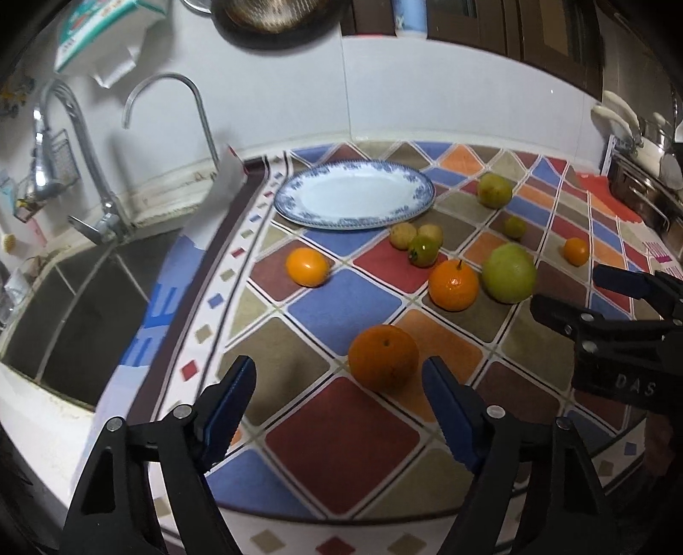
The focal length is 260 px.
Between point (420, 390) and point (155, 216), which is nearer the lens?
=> Looking at point (155, 216) and point (420, 390), the camera sits closer to point (420, 390).
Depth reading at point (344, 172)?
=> In camera coordinates, point (344, 172) has a depth of 0.397 metres.
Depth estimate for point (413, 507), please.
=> In camera coordinates, point (413, 507) has a depth of 0.102 metres.
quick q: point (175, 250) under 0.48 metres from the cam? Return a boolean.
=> true
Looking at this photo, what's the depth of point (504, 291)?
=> Point (504, 291) lies at roughly 0.175 metres from the camera.
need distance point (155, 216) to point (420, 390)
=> As the crow flies, point (155, 216) to point (420, 390) is 0.552 metres.
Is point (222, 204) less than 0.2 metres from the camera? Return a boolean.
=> false
